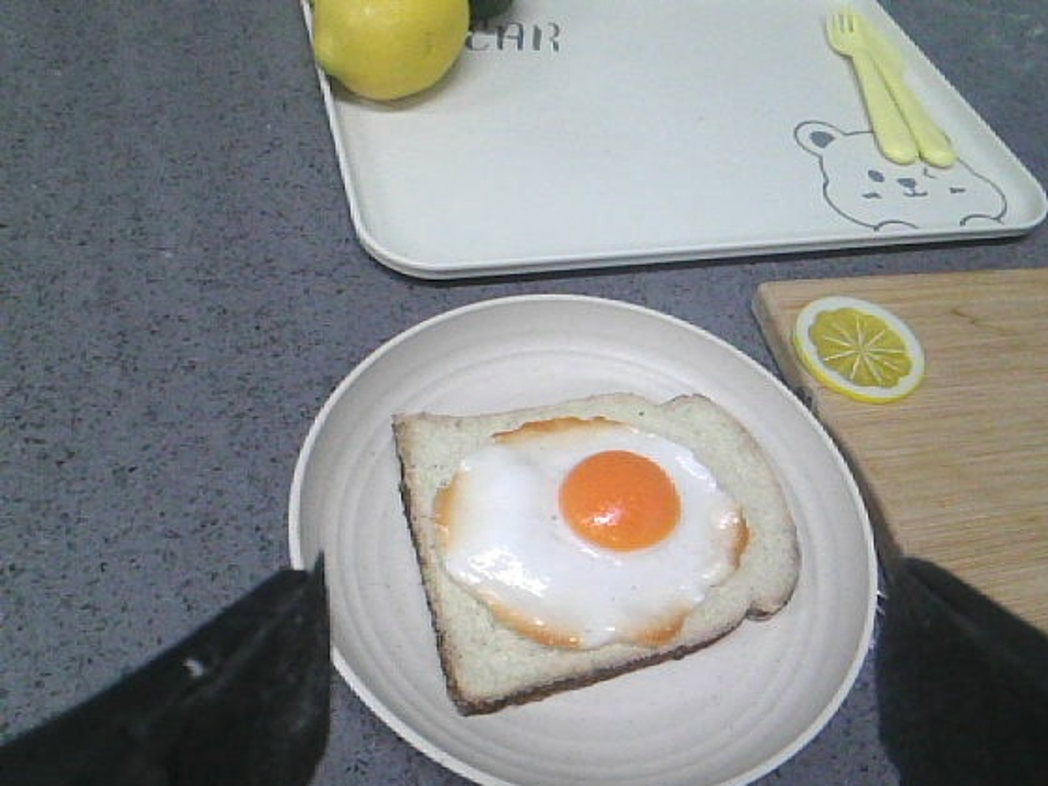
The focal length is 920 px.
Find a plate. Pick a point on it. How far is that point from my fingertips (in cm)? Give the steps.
Where the fingertips would meet: pixel (598, 675), depth ≈ 11.6 cm
Plate: pixel (677, 732), depth ≈ 29.4 cm
Ahead = object depth − fingertip depth = 29.4 − 11.6 = 17.8 cm
Right of the fingertips ≈ 2.5 cm
Down from the fingertips ≈ 6.8 cm
Total distance = √(ahead² + right² + down²) = √(17.8² + 2.5² + 6.8²) = 19.2 cm
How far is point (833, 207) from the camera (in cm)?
50.2
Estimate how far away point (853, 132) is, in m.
0.549
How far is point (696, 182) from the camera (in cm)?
48.7
